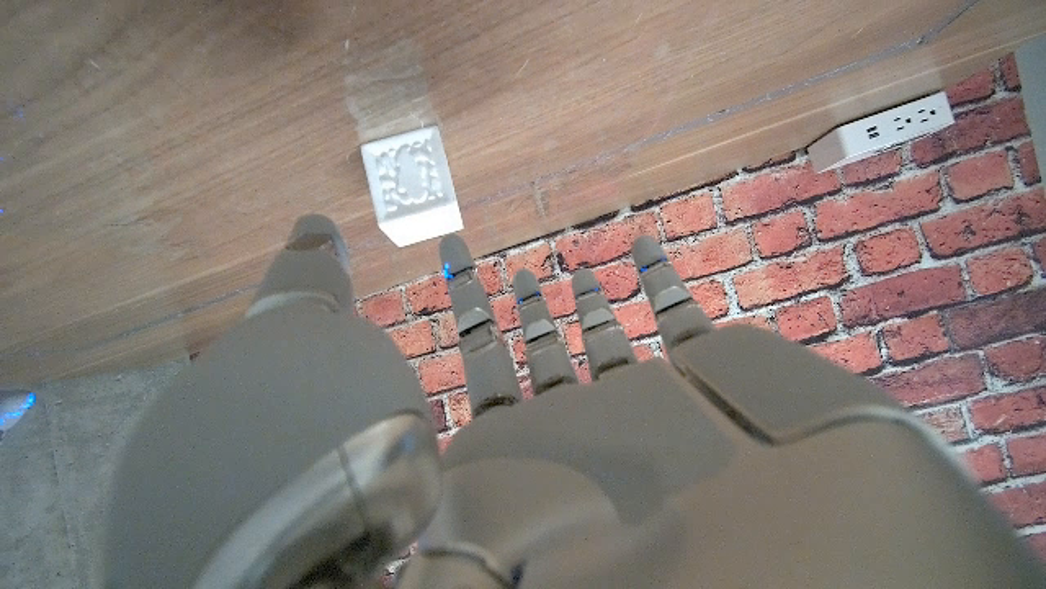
In the camera's view, which way would the small white block at column 404, row 157 need to slide to line up with the power strip: left or right?
right
With the camera turned upside down around its lens axis, which side of the power strip would the small white block at column 404, row 157 be on, left or right?
right
Would the power strip need a longer hook than the small white block at column 404, row 157 to pull it in to the camera?
yes
